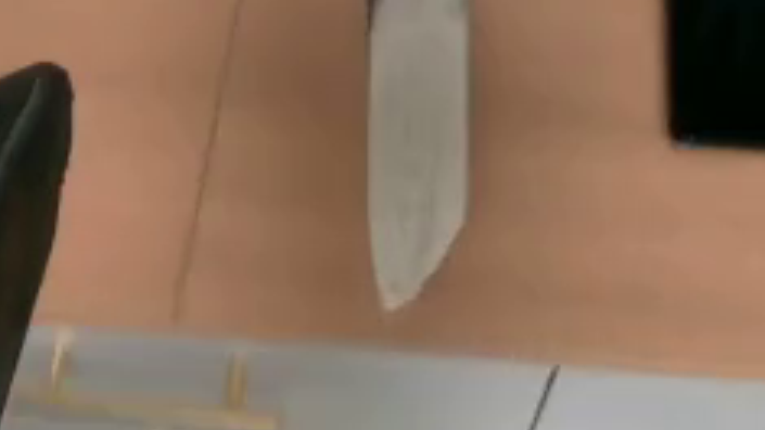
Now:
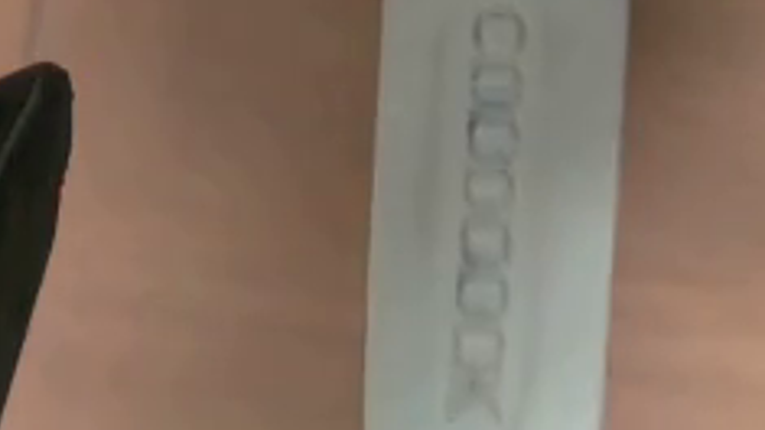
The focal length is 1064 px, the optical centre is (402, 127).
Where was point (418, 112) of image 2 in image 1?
[384, 82]
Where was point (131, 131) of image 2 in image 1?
[260, 105]
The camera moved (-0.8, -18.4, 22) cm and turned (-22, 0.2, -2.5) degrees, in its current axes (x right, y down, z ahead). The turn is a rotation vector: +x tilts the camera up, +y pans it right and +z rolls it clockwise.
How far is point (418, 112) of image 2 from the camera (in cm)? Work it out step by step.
Same point in image 1: (384, 82)
Lens distortion: small
With the camera's turn undone = (384, 82) rotated by (22, -0.2, 2.5) degrees = (390, -357)
Shift in y = -357 - 112 = -469 px
Pixels from centre = -357 - 127 = -484 px
Depth = (focal length · move down - pixels from centre · move ahead) / shift = (1064 · (-18.4) - (-484) · 22) / (-469) = (-19577.6 - (-10648)) / (-469) = -8929.6 / (-469) = 19.0 cm
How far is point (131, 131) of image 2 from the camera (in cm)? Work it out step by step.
Same point in image 1: (260, 105)
Lens distortion: small
With the camera's turn undone = (260, 105) rotated by (22, -0.2, 2.5) degrees = (254, -336)
Shift in y = -336 - 131 = -467 px
Pixels from centre = -336 - 127 = -463 px
Depth = (focal length · move down - pixels from centre · move ahead) / shift = (1064 · (-18.4) - (-463) · 22) / (-467) = (-19577.6 - (-10186)) / (-467) = -9391.6 / (-467) = 20.1 cm
